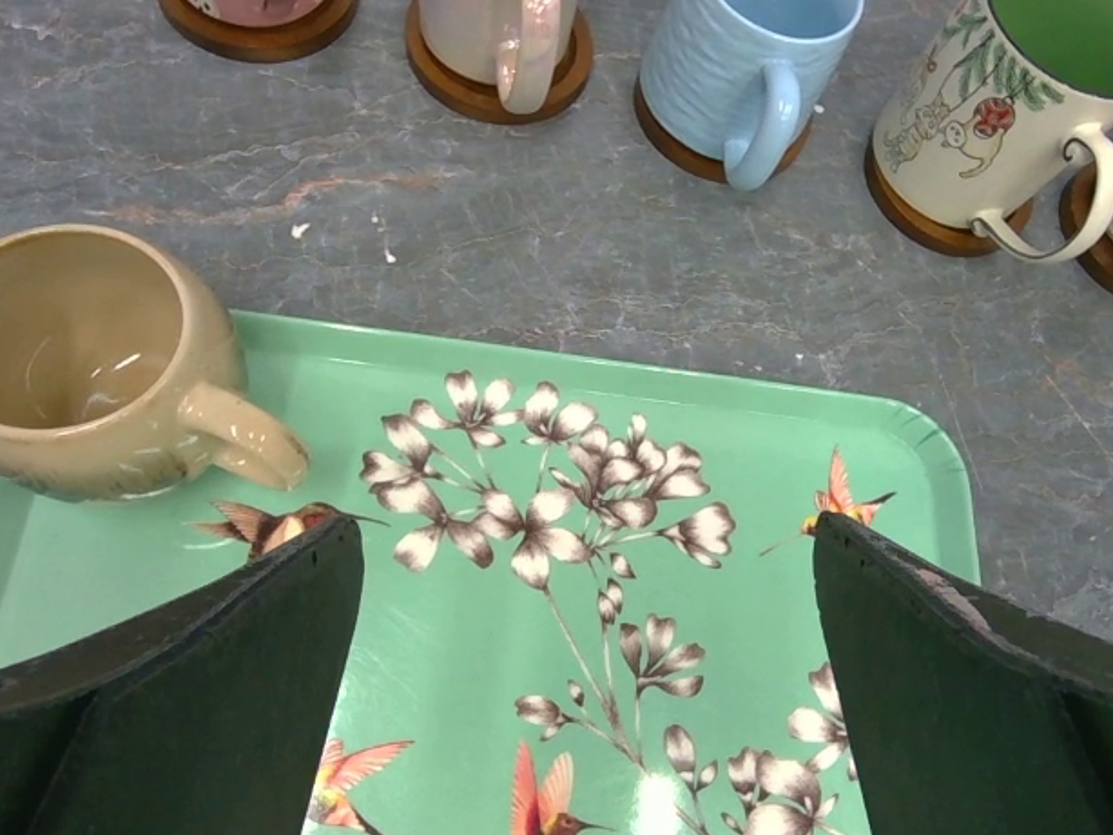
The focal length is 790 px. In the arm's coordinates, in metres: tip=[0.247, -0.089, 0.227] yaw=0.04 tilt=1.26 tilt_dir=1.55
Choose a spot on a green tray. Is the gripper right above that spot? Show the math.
Green tray: pixel (472, 647)
Where the gripper would land: (497, 654)
Offset right in the picture ≈ -0.011 m
Offset up in the picture ≈ 0.002 m
Picture right, in the arm's axes = (cos(yaw), sin(yaw)) = (cos(0.04), sin(0.04)) = (0.999, 0.040)
Picture up, in the arm's axes = (-sin(yaw), cos(yaw)) = (-0.040, 0.999)
Move = offset right * picture right + offset up * picture up = -0.011 * (0.999, 0.040) + 0.002 * (-0.040, 0.999) = (-0.011, 0.002) m
Target = tip + move = (0.247, -0.089) + (-0.011, 0.002) = (0.236, -0.087) m
Length of the move = sqrt((-0.011)^2 + 0.002^2) = 0.011 m
Lined up (within 0.02 m)? 0.011 < 0.02, so yes
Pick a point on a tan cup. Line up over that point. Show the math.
Tan cup: pixel (77, 348)
Where the gripper would land: (497, 654)
Offset right in the picture ≈ -0.184 m
Offset up in the picture ≈ 0.120 m
Picture right, in the arm's axes = (cos(yaw), sin(yaw)) = (cos(0.04), sin(0.04)) = (0.999, 0.040)
Picture up, in the arm's axes = (-sin(yaw), cos(yaw)) = (-0.040, 0.999)
Move = offset right * picture right + offset up * picture up = -0.184 * (0.999, 0.040) + 0.120 * (-0.040, 0.999) = (-0.189, 0.113) m
Target = tip + move = (0.247, -0.089) + (-0.189, 0.113) = (0.058, 0.024) m
Length of the move = sqrt((-0.189)^2 + 0.113^2) = 0.220 m
Lined up before moving (within 0.02 m)? 0.220 >= 0.02, so no
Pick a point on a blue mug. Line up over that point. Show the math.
Blue mug: pixel (738, 62)
Where the gripper would land: (497, 654)
Offset right in the picture ≈ 0.102 m
Offset up in the picture ≈ 0.275 m
Picture right, in the arm's axes = (cos(yaw), sin(yaw)) = (cos(0.04), sin(0.04)) = (0.999, 0.040)
Picture up, in the arm's axes = (-sin(yaw), cos(yaw)) = (-0.040, 0.999)
Move = offset right * picture right + offset up * picture up = 0.102 * (0.999, 0.040) + 0.275 * (-0.040, 0.999) = (0.091, 0.279) m
Target = tip + move = (0.247, -0.089) + (0.091, 0.279) = (0.338, 0.190) m
Length of the move = sqrt(0.091^2 + 0.279^2) = 0.293 m
Lined up before moving (within 0.02 m)? 0.293 >= 0.02, so no
